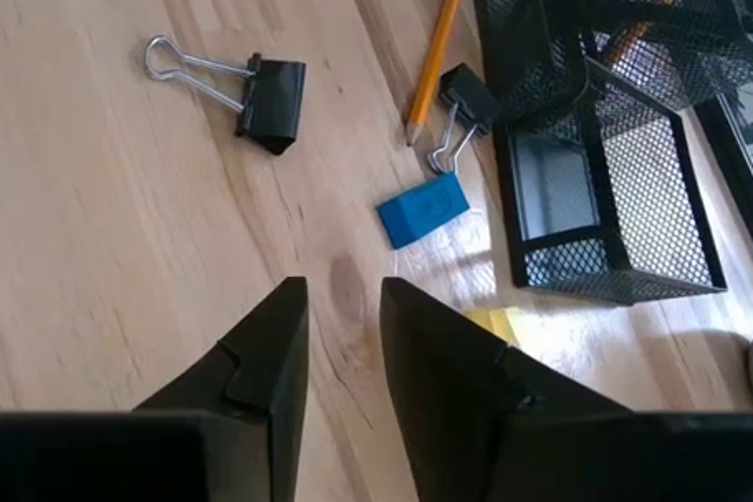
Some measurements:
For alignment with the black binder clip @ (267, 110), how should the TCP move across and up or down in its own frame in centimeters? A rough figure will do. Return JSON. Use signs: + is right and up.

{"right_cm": -2, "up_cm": 2}

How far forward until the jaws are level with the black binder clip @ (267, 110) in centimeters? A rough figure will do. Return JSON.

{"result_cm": 9}

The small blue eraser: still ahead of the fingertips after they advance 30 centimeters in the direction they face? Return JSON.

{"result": false}

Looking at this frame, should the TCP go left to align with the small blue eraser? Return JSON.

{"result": false}

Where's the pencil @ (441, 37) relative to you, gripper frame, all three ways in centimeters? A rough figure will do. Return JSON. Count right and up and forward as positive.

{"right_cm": 6, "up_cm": 4, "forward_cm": 19}

